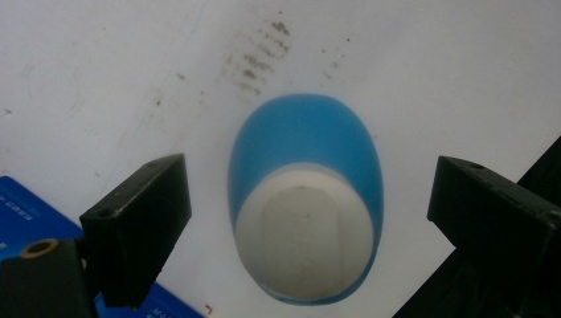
[request] How far is pixel (x=334, y=72) from me, looking through this camera in meters? Round it. Number only.
[reply] 0.24
[request] Please report how much more distance separates the camera from pixel (x=168, y=31) than from pixel (x=338, y=188). Report lengths in meters. Round it. Number only.
[reply] 0.18
[request] Please tell me the depth of pixel (x=138, y=163) as seen from the camera. Report lengths in meters. Round it. Number only.
[reply] 0.27
[request] how far pixel (x=334, y=72) from pixel (x=168, y=31)
Report lengths in meters. Round it. Number only.
[reply] 0.14
[request] What's the distance between pixel (x=338, y=188) and pixel (x=90, y=78) in meters? Round it. Number only.
[reply] 0.28
[request] how far is it pixel (x=37, y=100) to pixel (x=192, y=39)
Report lengths in meters. Round it. Number only.
[reply] 0.16
[request] What's the distance from my viewpoint to pixel (x=37, y=100) in meters? Round it. Number only.
[reply] 0.26
[request] Find the distance between pixel (x=90, y=78) and the camera. Report lengths in meters. Round it. Number only.
[reply] 0.26
